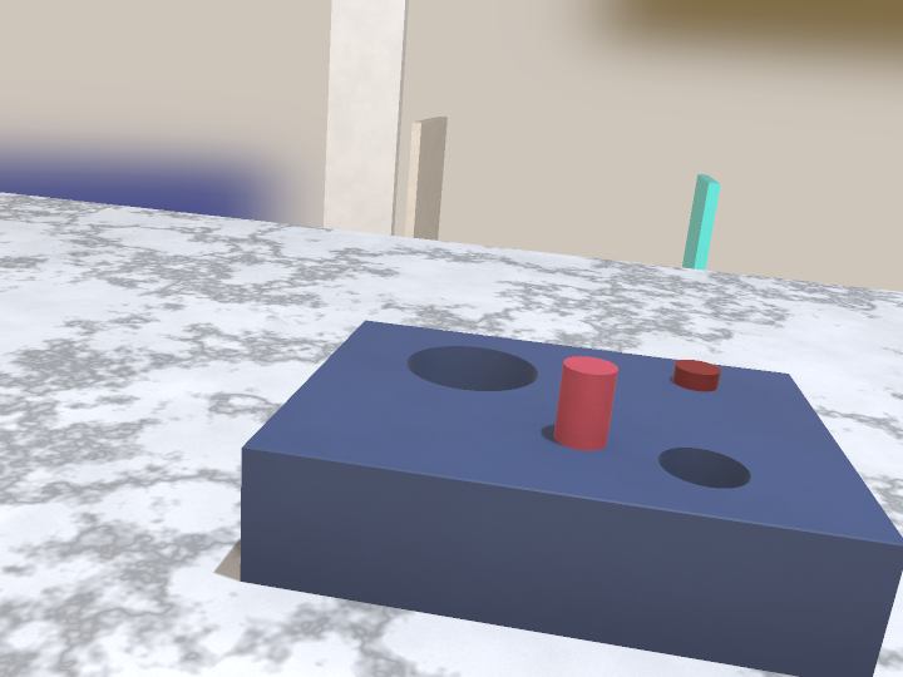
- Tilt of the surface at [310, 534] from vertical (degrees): 0
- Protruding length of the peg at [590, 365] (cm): 2.6
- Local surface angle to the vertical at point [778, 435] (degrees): 90
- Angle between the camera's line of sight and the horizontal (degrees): 17
